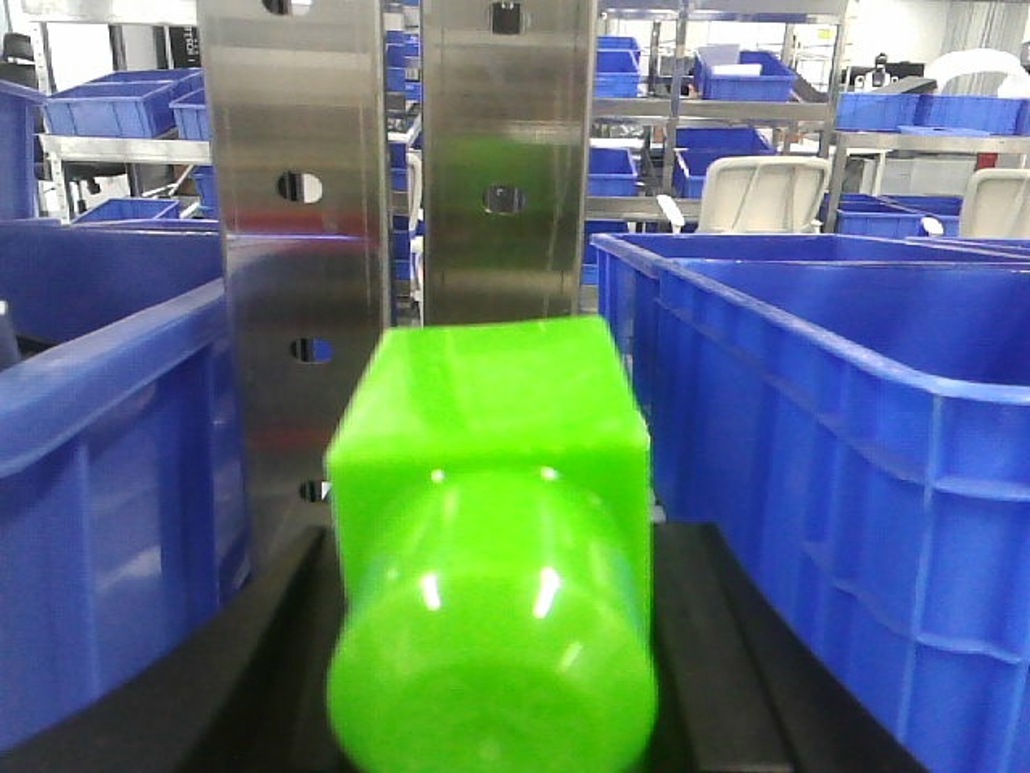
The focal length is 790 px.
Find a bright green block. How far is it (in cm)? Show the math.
Position in the image: (488, 459)
Edges: (340, 546), (649, 544)
Span in pixels = √((649 − 340)² + (546 − 544)²) = 309 px
True span ≈ 3.5 cm
Distance from the camera = focal length × true span / span in pixels = 790 × 3.5 / 309 = 8.9 cm
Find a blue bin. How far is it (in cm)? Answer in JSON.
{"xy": [123, 519], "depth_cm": 25.1}
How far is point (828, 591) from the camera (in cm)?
28.8
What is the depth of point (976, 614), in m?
0.231
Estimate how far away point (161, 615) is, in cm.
29.9
